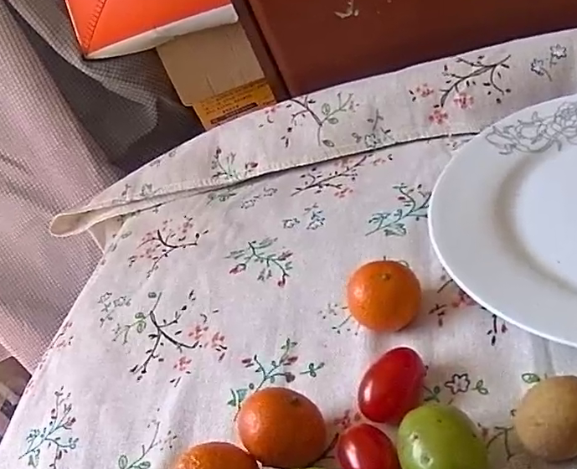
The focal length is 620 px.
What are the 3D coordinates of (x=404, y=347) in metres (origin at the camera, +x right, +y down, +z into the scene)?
(0.047, 0.045, 0.245)

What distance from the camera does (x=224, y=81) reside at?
579 mm

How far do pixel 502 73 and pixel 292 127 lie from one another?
135mm

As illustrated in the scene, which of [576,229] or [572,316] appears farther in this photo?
[576,229]

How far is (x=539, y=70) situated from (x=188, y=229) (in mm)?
233

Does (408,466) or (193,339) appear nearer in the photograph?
(408,466)

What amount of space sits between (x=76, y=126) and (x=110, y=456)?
14.54 inches

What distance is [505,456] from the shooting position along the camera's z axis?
0.187 metres

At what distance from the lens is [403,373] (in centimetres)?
21.6

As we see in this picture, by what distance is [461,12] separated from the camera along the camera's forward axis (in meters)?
0.361

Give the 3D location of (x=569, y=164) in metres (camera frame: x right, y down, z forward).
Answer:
(0.139, -0.039, 0.292)

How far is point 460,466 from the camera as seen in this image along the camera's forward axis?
0.172 m

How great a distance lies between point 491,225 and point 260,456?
0.141m

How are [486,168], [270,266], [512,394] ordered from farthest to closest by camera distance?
[270,266], [486,168], [512,394]

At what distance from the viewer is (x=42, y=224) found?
601 mm

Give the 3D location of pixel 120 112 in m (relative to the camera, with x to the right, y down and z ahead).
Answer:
(-0.168, -0.123, 0.597)

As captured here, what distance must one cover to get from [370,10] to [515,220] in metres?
0.182

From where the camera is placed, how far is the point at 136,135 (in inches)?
24.26

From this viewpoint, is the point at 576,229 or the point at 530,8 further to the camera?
the point at 530,8

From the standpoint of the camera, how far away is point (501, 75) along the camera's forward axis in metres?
0.339

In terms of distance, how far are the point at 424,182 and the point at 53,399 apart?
0.778ft

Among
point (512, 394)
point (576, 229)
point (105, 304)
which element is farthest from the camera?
point (105, 304)

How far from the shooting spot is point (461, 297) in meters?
0.251
